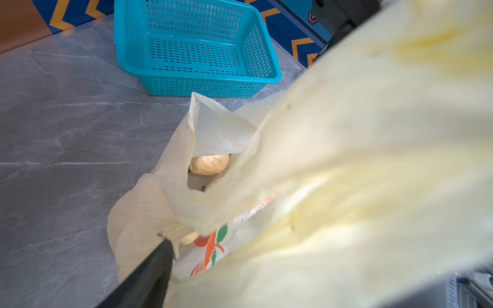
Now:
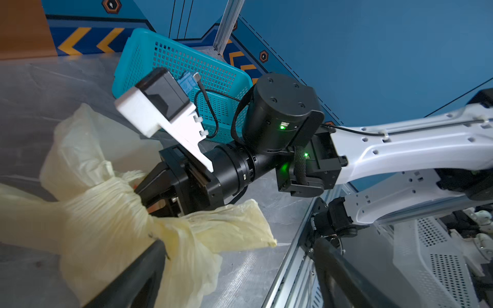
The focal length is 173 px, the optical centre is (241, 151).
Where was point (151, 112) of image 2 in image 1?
moved
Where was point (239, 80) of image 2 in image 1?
[246, 19]
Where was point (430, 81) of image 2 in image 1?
out of view
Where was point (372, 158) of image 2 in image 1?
moved
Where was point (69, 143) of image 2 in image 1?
moved
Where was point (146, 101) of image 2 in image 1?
moved
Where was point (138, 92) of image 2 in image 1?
moved
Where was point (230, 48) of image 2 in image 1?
out of view
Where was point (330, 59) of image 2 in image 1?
out of view
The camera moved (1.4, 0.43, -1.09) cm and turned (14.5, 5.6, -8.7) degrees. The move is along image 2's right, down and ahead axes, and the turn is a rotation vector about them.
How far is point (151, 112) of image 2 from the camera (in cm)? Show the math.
Match in image 1: it moved, so can't triangulate
Depth ~ 13.1 cm
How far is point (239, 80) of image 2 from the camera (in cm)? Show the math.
Match in image 1: (246, 19)
Lens distortion: small, but non-square pixels can throw off triangulation
Depth ~ 59.5 cm
